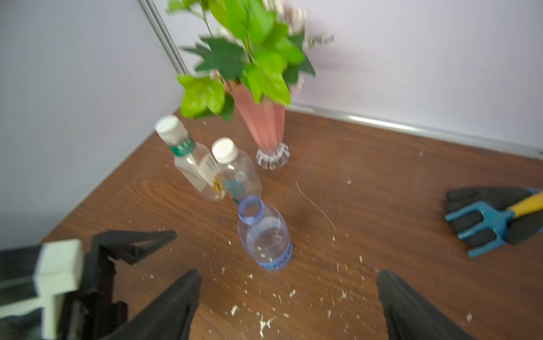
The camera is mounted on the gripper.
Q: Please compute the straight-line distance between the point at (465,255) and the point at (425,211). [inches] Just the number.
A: 3.7
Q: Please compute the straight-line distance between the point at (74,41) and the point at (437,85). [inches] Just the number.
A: 34.5
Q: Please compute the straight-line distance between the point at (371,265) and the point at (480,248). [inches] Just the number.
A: 7.4
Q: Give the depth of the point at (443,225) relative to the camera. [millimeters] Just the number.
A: 386
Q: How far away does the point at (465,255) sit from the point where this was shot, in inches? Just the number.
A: 13.8
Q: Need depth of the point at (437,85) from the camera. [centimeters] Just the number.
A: 41.8
